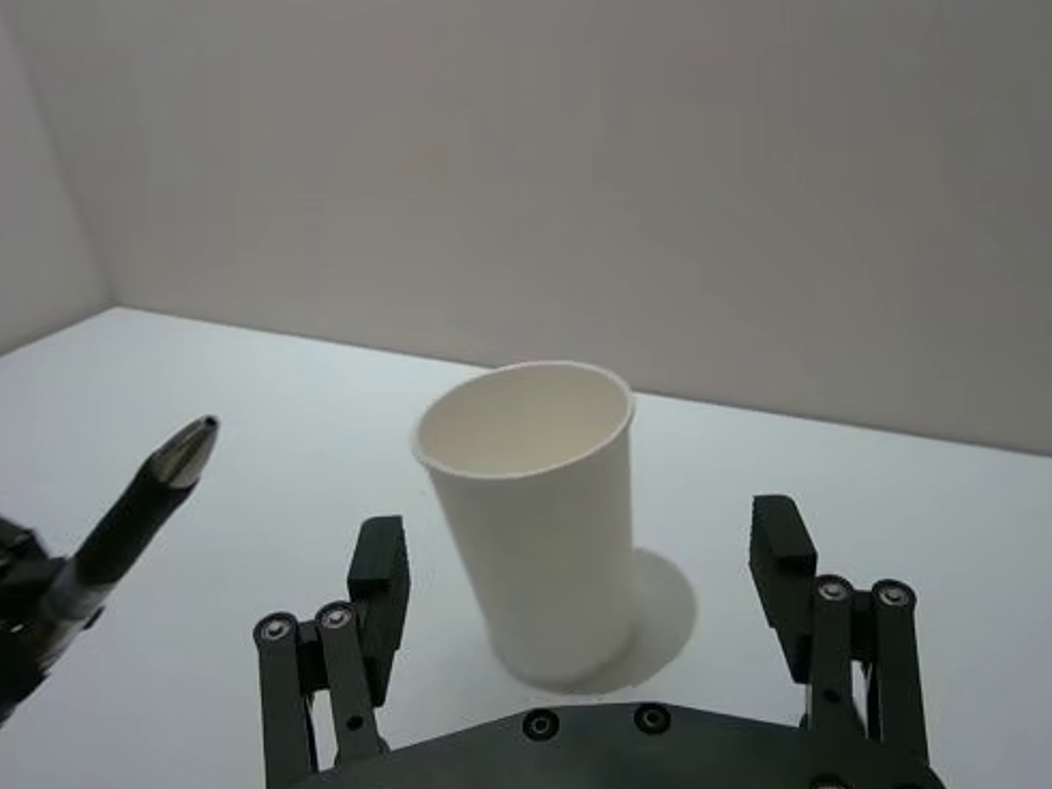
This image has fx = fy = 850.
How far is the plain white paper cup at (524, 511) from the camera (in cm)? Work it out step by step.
Actual span ≈ 12.9 cm
Endpoints: (523, 365), (526, 678)
Span in pixels = √((526 - 523)² + (678 - 365)²) = 313 px
Depth = focal length × actual span / span in pixels = 850 × 12.9 / 313 = 35.0 cm
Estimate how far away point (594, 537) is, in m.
0.318
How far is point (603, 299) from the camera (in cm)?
53.5
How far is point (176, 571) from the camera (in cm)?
46.6
